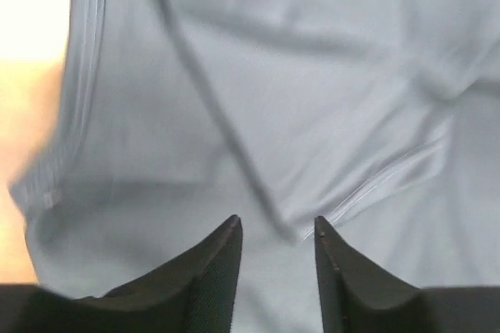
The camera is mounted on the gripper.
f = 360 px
[request] To grab the grey cloth at pixel x=392, y=94, do I steer left or right?
A. left
B. right
[reply] B
[request] How much further along its pointing direction must the tool tip go to reach the level of the grey cloth at pixel x=392, y=94?
A. 10.8 centimetres
B. 5.4 centimetres
[reply] A
